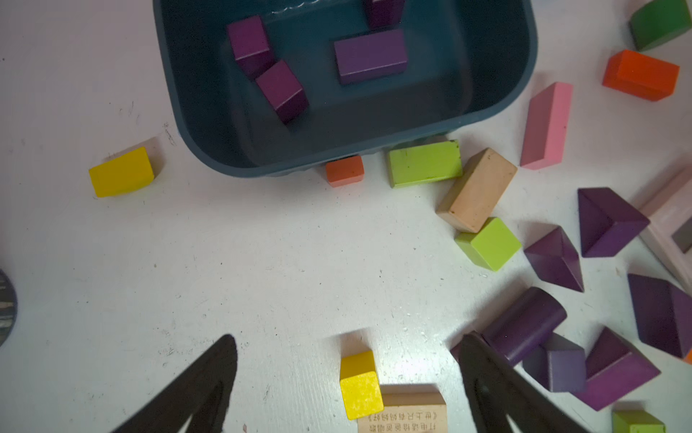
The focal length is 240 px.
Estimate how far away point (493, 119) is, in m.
0.219
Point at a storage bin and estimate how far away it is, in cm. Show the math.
Position in the image: (195, 112)
Edge pixels: (168, 88), (523, 88)
Size in pixels = 523 - 168 = 355 px
Physical size ≈ 23.0 cm
Depth = focal length · physical size / size in pixels = 240 · 23.0 / 355 = 15.5 cm
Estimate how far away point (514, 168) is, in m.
0.189
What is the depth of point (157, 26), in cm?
15.9
